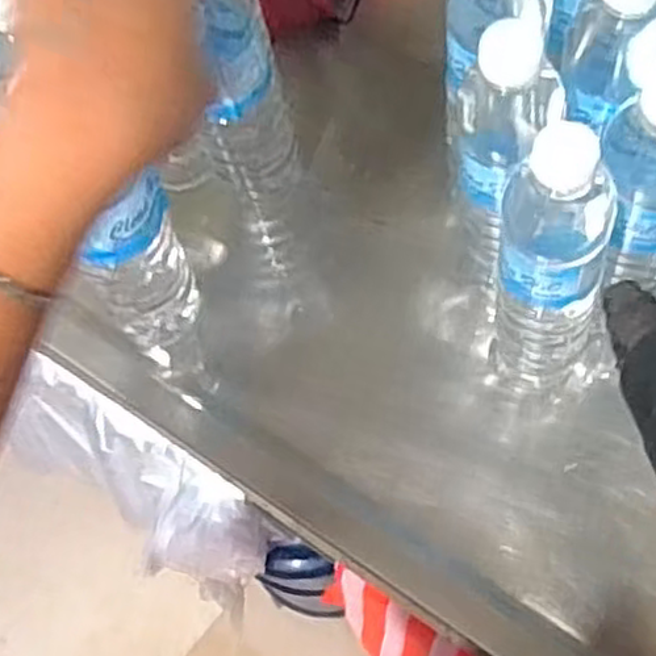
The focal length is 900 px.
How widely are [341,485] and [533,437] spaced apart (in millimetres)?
132

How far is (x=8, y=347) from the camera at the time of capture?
344mm

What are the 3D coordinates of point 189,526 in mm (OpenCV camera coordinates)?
(-140, 208, 921)

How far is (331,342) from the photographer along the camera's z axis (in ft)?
2.08

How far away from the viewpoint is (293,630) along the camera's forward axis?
1.36 metres

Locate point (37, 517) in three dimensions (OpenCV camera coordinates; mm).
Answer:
(-457, 310, 1456)

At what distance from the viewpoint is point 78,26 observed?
1.192 feet

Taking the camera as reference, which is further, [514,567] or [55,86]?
[514,567]

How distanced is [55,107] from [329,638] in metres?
1.16

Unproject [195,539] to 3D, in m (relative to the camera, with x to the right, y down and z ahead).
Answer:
(-0.137, 0.224, 0.932)

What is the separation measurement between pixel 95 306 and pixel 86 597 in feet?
3.13

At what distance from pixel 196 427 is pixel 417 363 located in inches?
6.10

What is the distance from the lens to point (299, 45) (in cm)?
73.2

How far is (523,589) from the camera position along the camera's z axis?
0.53 meters

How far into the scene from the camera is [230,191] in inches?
26.85

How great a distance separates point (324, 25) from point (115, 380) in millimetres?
319

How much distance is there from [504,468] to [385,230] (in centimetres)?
20.0

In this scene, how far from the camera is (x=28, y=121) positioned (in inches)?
13.81

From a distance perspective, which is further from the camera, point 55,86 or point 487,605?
point 487,605

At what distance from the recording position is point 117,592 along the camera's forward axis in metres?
1.43
